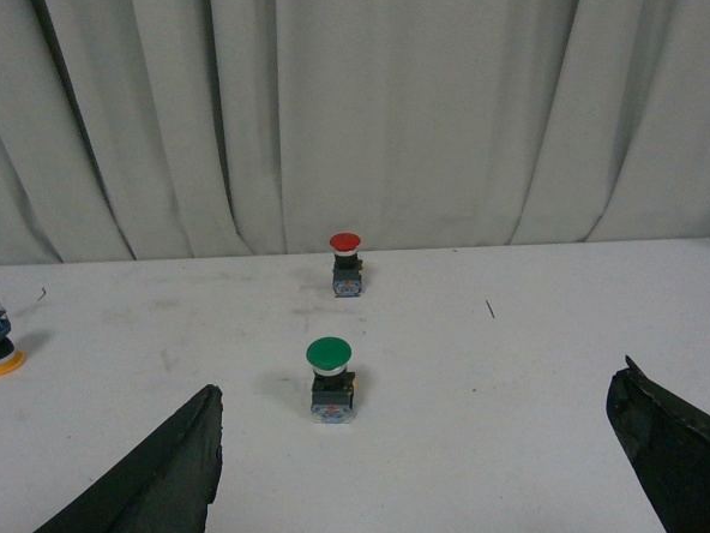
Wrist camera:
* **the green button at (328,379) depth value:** 39.5 centimeters.
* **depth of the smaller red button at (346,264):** 58.6 centimeters.
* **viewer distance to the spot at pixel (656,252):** 68.4 centimeters.
